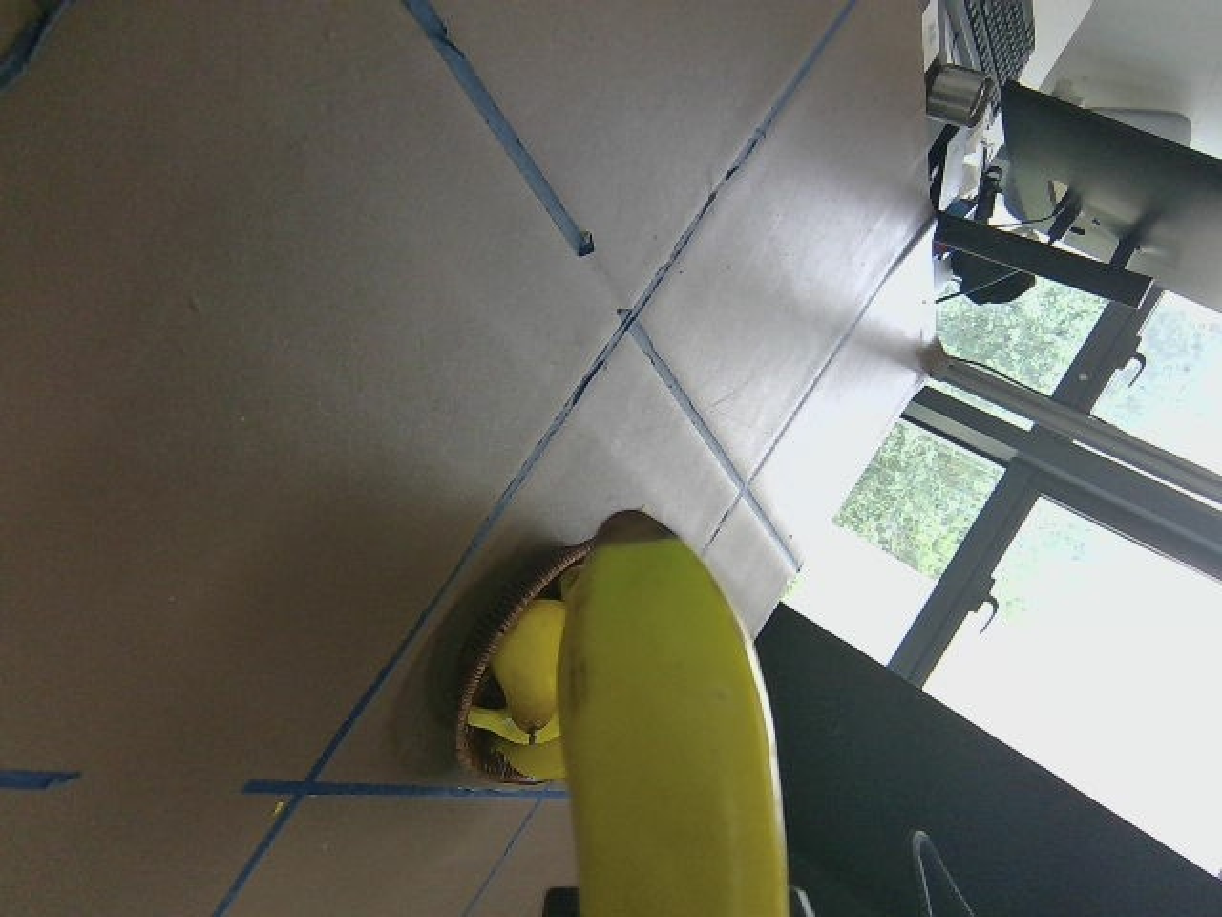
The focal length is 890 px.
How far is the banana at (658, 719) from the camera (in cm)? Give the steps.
Actual span ≈ 3.2 cm
Endpoints: (565, 729), (766, 708)
Span in the image = sqrt((766 - 565)^2 + (729 - 708)^2) = 202 px
Depth = focal length * actual span / span in the image = 890 * 3.2 / 202 = 14.1 cm
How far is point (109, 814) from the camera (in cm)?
47.3
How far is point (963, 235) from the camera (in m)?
1.20
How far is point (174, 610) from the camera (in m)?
0.44
